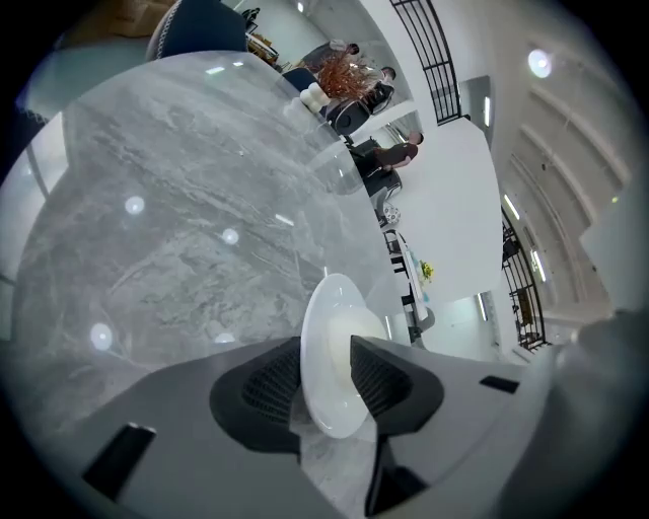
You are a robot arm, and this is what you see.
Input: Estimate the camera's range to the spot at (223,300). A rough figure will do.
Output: The z-distance from the camera to the spot at (223,300) is 3 inches.
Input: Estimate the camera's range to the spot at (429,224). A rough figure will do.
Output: The z-distance from the camera to the spot at (429,224) is 101 inches.
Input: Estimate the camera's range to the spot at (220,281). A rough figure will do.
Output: The z-distance from the camera to the spot at (220,281) is 3 inches.
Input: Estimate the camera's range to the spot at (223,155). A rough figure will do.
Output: The z-distance from the camera to the spot at (223,155) is 4 inches.
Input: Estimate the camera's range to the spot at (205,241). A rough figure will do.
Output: The z-distance from the camera to the spot at (205,241) is 3 inches.
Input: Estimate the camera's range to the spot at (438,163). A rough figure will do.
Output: The z-distance from the camera to the spot at (438,163) is 101 inches.
